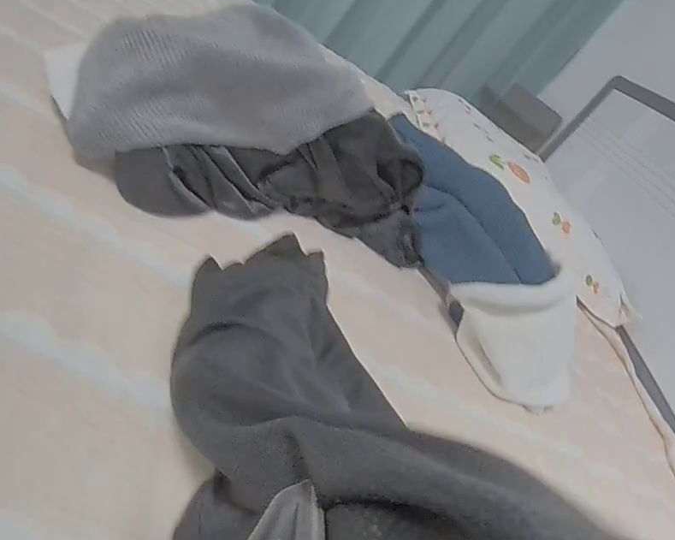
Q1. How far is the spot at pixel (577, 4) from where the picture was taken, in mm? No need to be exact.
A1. 1275

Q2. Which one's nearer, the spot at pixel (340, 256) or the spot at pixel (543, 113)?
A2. spot at pixel (340, 256)

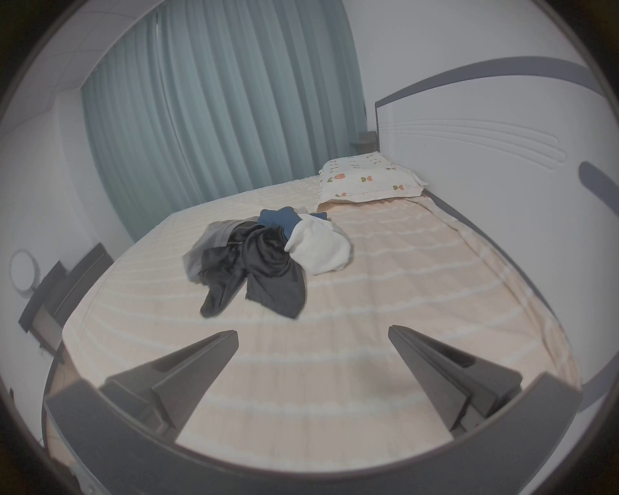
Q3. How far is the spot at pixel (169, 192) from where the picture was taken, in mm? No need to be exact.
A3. 1457

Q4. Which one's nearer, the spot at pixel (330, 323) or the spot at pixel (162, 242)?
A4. spot at pixel (330, 323)

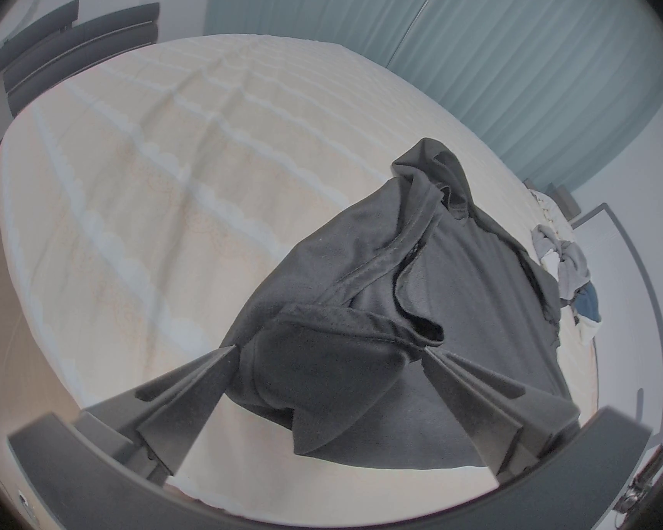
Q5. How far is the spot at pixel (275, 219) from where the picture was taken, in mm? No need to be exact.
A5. 136

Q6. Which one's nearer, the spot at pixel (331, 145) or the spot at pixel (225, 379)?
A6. spot at pixel (225, 379)

